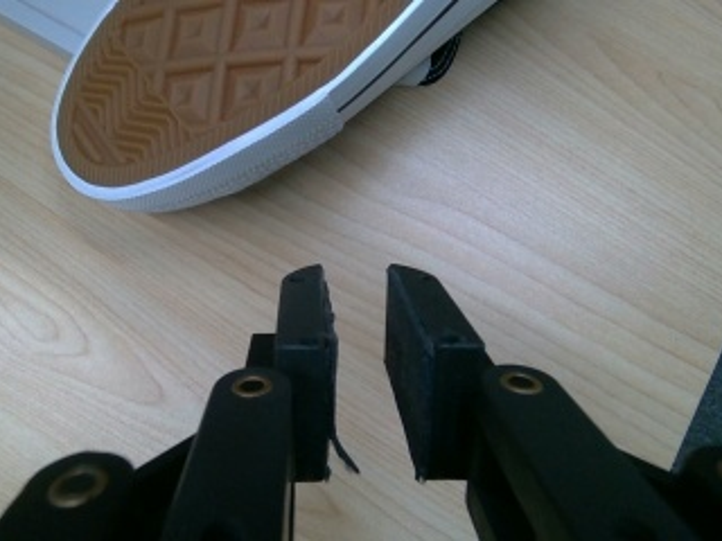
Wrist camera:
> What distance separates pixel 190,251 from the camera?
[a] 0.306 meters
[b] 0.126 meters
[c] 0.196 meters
c
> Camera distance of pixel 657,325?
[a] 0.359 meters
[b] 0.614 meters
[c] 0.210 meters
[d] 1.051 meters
c
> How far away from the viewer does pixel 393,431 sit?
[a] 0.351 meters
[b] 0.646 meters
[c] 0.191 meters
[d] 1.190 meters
c
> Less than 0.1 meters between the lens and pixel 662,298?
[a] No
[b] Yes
a
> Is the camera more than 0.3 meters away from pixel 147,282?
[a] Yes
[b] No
b
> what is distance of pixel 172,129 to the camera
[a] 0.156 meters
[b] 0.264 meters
a
